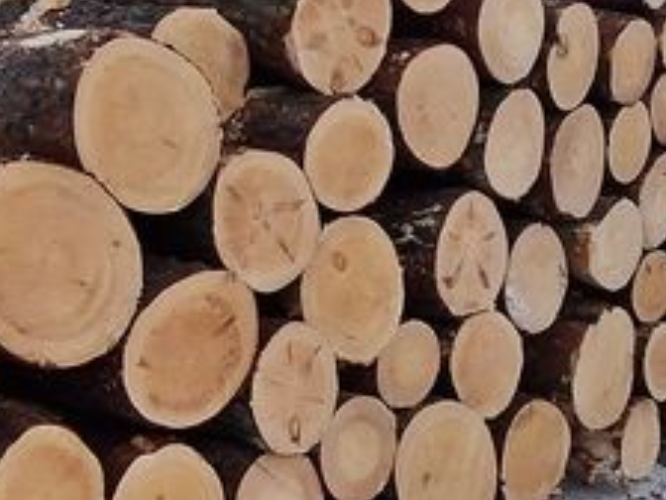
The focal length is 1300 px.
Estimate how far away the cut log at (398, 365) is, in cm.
403.9
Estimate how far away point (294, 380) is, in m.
3.633
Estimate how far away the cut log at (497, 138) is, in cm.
433.2
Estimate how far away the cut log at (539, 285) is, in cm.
453.5
